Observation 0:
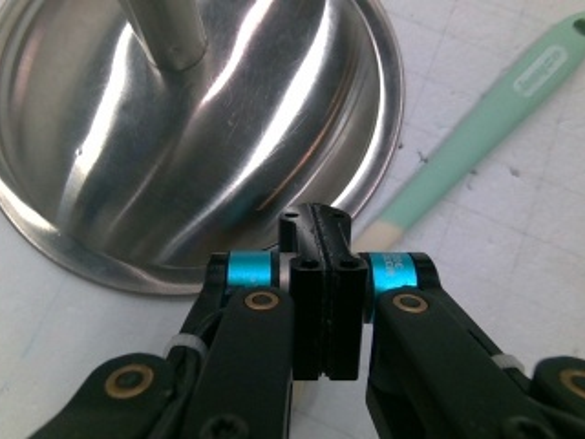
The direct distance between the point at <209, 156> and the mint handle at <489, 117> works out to 9 cm.
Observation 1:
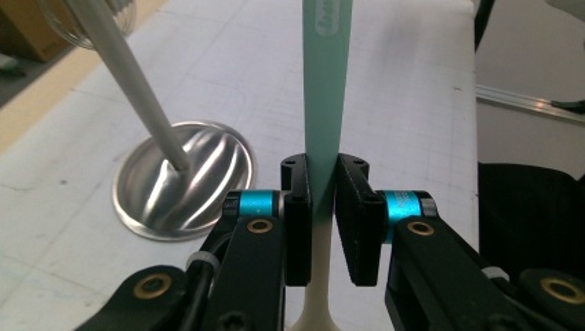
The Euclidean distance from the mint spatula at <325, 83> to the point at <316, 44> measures 1 cm.
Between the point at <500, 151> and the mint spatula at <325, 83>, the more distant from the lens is the point at <500, 151>.
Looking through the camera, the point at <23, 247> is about 27 cm away.
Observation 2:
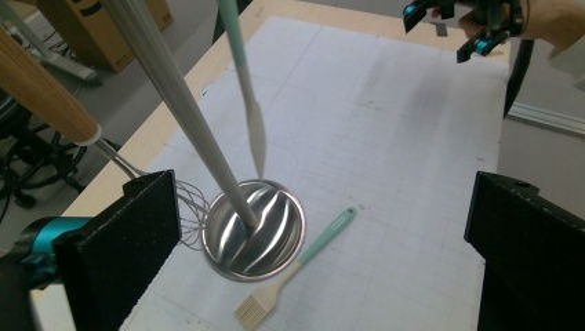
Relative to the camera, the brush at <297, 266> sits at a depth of 38 cm.
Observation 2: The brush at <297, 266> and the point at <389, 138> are 25 cm apart.
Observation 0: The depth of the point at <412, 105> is 14 cm.
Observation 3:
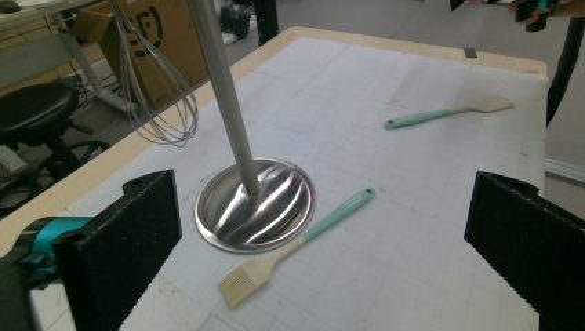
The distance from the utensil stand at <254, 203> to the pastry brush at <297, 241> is 7 cm.
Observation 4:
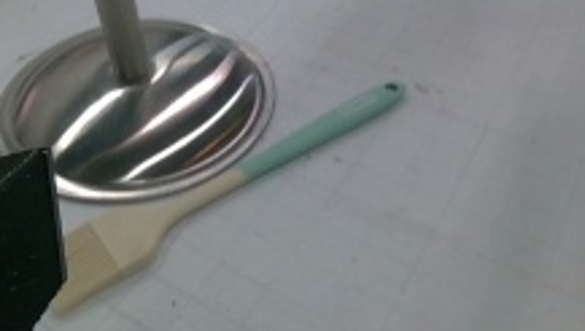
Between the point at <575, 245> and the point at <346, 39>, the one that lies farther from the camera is the point at <346, 39>.
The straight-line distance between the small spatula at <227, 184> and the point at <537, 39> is 22 cm.
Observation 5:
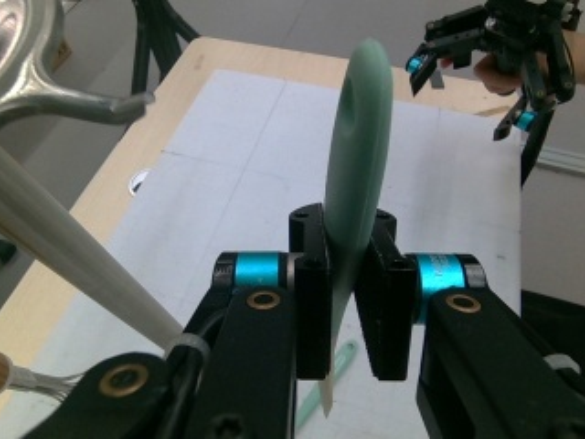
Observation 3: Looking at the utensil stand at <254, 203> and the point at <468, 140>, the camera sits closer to the utensil stand at <254, 203>.
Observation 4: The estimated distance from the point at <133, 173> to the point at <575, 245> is 20 cm.
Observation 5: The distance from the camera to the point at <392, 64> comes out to 159 cm.
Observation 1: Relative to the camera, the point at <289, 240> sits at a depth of 8 cm.
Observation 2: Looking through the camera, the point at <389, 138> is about 48 cm away.
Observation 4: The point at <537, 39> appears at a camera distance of 36 cm.
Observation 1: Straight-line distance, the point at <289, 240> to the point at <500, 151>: 129 cm.
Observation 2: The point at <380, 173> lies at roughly 45 cm from the camera.
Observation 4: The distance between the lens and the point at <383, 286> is 24 cm.
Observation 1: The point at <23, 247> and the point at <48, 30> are 156 cm apart.
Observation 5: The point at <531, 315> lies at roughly 55 cm from the camera.
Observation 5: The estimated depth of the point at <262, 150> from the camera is 58 cm.
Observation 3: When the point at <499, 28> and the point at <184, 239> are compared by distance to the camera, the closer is the point at <184, 239>.
